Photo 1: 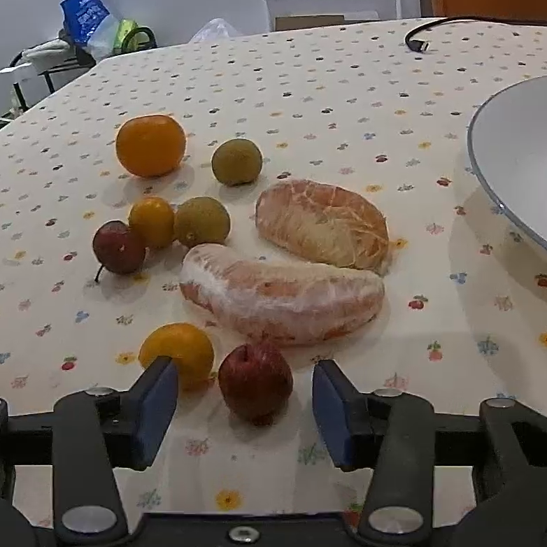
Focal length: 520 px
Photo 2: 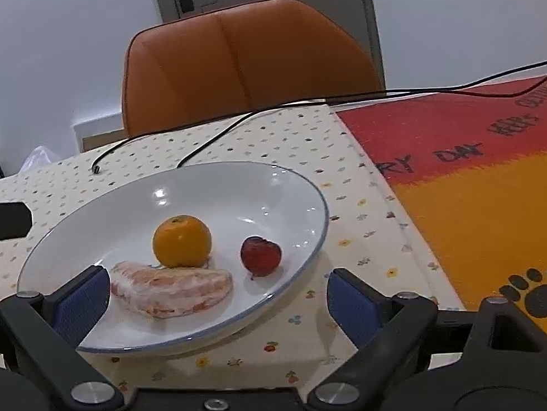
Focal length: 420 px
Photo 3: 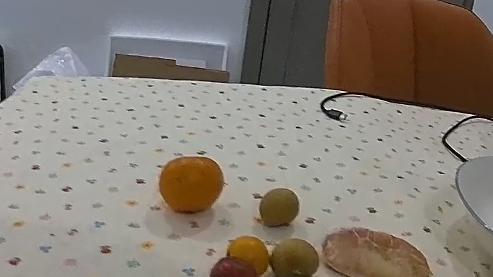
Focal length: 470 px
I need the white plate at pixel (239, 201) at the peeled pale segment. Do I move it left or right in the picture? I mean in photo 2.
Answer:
left
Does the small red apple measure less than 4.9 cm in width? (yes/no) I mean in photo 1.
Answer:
Yes
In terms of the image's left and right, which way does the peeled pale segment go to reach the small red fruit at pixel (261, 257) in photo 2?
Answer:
right
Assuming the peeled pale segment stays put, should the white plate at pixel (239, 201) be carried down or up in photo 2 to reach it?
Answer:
down
